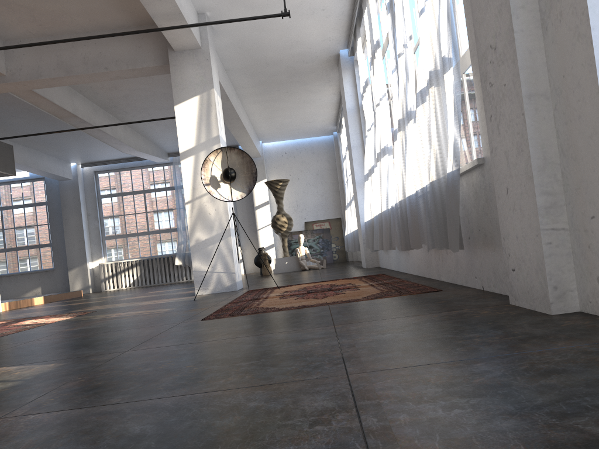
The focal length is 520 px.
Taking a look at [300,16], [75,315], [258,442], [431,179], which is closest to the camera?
[258,442]

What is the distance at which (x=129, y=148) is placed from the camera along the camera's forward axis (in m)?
12.7

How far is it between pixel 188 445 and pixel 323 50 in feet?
29.4

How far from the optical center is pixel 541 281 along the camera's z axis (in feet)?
7.65

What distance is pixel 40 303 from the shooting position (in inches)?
446

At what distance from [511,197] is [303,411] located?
5.60 feet

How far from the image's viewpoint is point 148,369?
7.05 feet

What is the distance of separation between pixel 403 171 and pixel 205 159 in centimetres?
285

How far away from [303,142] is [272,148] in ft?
3.21

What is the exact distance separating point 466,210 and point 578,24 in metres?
1.84

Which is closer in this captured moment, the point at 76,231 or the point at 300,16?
the point at 300,16

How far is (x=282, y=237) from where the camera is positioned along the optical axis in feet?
42.7

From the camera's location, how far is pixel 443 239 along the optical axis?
3627 millimetres

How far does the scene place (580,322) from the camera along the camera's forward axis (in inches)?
79.7

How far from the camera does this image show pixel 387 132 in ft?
21.0

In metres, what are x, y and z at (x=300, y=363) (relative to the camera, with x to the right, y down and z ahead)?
(-0.08, 0.47, 1.89)

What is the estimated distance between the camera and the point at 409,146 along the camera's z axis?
4738 mm

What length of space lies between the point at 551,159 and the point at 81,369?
90.7 inches

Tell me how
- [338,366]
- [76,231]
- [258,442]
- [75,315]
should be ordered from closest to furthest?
[258,442]
[338,366]
[75,315]
[76,231]

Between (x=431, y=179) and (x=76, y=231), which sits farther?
(x=76, y=231)

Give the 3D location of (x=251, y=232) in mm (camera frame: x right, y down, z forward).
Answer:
(-2196, -89, 16179)

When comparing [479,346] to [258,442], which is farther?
[479,346]

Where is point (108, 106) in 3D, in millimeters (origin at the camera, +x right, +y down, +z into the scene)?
(-4482, -2716, 10891)
